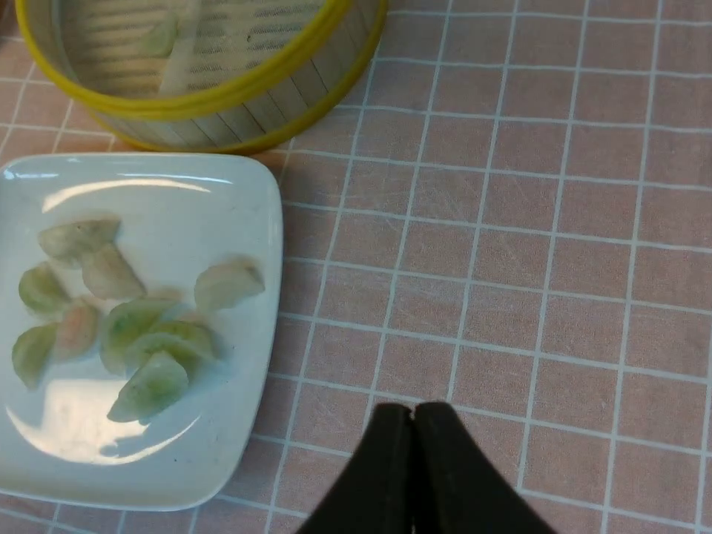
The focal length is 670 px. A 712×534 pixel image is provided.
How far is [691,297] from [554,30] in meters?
0.20

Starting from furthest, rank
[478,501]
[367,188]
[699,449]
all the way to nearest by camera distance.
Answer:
[367,188] > [699,449] > [478,501]

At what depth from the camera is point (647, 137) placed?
0.42 m

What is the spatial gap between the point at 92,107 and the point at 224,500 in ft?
0.89

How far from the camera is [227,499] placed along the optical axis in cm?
42.1

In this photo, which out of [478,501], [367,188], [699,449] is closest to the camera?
[478,501]

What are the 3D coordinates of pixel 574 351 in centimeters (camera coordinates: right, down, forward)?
(13.0, 5.0, 39.5)

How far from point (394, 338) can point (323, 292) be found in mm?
58

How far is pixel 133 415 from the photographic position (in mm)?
437

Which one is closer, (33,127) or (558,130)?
(558,130)

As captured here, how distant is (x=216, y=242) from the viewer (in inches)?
18.48

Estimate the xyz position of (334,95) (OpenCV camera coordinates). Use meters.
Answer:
(-0.015, -0.121, 0.478)

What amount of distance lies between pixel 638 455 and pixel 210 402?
10.28 inches

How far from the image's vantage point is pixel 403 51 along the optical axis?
0.49 meters

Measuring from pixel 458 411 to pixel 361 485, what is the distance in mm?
326

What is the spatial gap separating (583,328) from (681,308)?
0.06m

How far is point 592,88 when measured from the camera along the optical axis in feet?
1.45

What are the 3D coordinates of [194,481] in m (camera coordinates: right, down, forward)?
(-0.099, 0.133, 0.420)

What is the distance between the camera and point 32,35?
48.8 centimetres

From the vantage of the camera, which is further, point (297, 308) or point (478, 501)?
point (297, 308)

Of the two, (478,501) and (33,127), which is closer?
(478,501)

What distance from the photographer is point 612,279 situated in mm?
402

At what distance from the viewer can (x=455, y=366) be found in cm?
41.0
